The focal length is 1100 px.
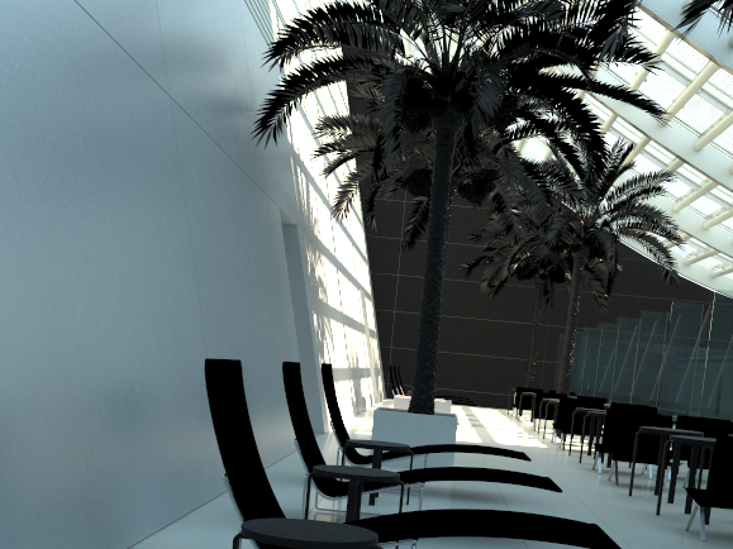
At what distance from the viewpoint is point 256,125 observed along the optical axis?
1338cm

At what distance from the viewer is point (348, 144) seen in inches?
748

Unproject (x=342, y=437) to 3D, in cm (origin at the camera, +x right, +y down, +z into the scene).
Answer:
(-23, 155, 1056)

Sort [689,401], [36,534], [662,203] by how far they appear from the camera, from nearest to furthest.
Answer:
[36,534]
[689,401]
[662,203]

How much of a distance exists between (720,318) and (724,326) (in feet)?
0.45

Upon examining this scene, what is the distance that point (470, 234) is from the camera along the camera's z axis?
35550 mm

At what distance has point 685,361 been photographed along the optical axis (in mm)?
18370

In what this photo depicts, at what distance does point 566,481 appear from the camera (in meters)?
13.0

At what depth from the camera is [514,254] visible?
90.6 feet

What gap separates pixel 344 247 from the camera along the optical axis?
2777cm

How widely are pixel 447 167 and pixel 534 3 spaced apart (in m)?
2.13

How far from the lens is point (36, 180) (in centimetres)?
583

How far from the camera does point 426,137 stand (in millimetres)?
18942

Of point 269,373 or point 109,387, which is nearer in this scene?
point 109,387

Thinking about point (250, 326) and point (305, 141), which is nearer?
point (250, 326)

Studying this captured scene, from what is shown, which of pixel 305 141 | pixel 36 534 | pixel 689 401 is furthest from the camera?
pixel 305 141

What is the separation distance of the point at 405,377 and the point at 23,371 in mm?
33249

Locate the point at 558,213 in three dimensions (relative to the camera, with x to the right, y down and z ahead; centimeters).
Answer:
(468, -144, 2762)

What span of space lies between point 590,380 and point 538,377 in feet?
27.0

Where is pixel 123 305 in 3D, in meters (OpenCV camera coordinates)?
(-1.53, 0.20, 7.04)

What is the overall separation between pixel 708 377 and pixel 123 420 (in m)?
10.9

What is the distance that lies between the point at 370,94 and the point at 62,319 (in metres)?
13.1

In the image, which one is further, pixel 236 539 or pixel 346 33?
pixel 346 33
